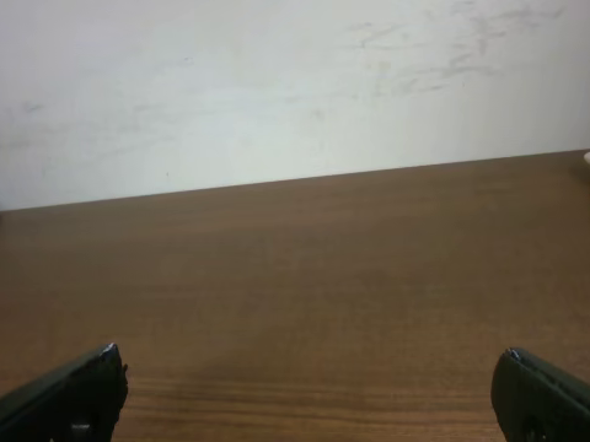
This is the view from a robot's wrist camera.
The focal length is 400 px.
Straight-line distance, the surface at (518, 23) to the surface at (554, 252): 30.6 cm.
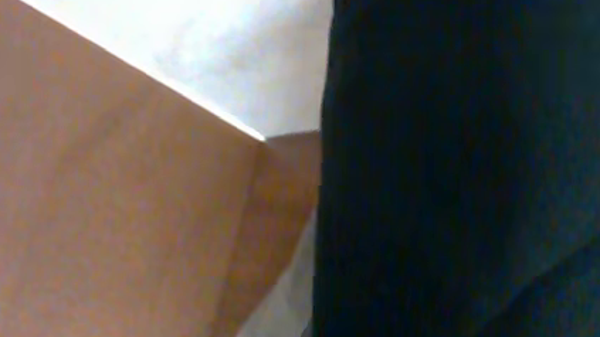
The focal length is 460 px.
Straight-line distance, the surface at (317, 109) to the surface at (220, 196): 14.0 cm.
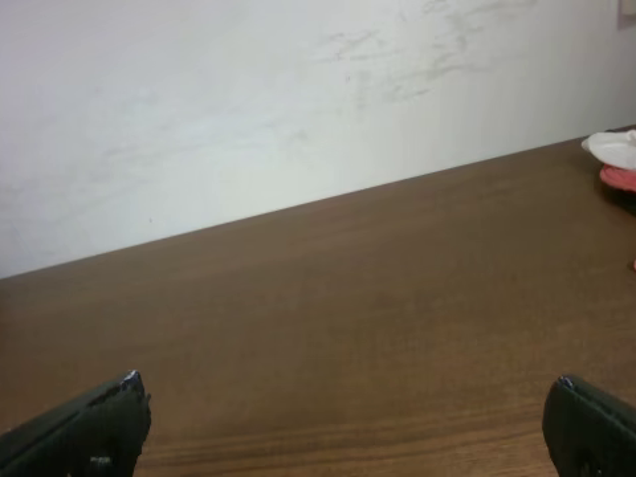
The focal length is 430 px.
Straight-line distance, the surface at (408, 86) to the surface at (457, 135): 9.6 cm.
